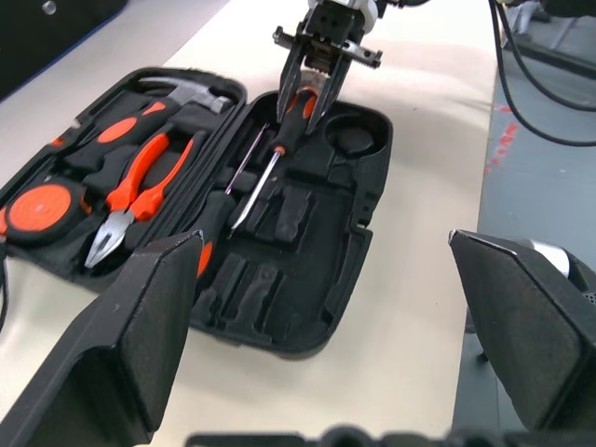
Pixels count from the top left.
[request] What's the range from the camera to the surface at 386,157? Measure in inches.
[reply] roughly 12.1 in
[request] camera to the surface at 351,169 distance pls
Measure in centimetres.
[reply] roughly 31.5 cm
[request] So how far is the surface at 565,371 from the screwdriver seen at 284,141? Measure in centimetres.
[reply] roughly 27.7 cm
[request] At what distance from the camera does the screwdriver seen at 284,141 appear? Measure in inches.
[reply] roughly 12.4 in
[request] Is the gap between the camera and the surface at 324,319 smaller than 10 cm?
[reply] no
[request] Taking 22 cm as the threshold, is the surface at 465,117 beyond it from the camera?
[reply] yes
